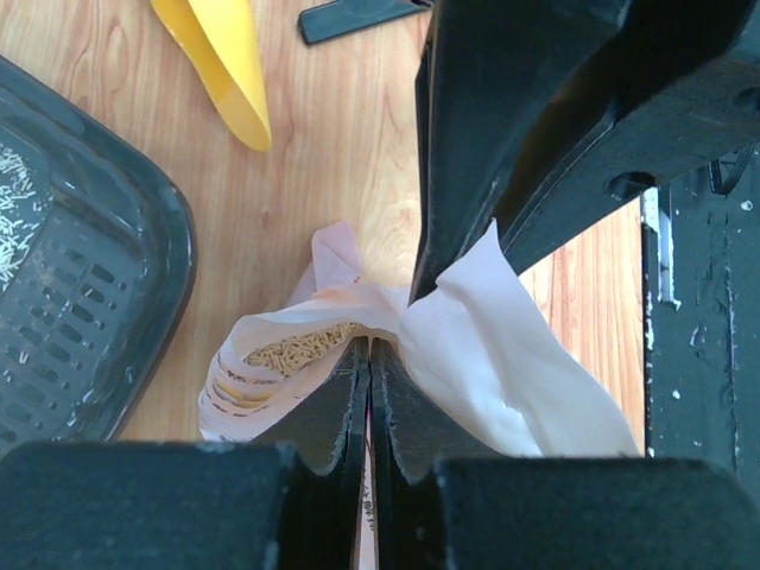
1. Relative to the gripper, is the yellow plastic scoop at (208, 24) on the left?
Yes.
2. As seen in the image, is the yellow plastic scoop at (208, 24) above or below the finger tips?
In the image, the yellow plastic scoop at (208, 24) is above the finger tips.
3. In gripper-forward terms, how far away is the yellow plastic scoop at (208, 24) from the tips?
Along the gripper's pointing direction, the yellow plastic scoop at (208, 24) lies ahead of the fingertips by 7.8 inches.
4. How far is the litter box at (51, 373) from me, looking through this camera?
The distance between the lens and the litter box at (51, 373) is 9.0 inches.
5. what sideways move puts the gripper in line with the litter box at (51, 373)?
Seen from the wrist camera, the litter box at (51, 373) is offset from the fingertips by 5.6 inches to the left.
